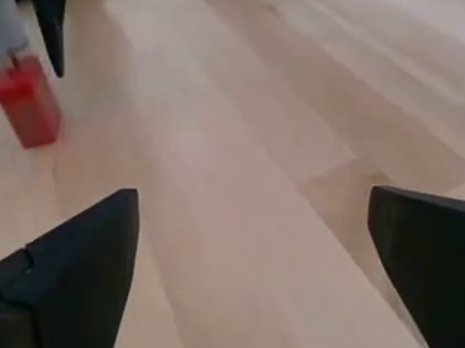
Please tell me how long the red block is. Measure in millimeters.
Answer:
65
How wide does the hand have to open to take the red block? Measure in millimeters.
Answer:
38
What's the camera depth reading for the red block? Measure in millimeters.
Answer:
331
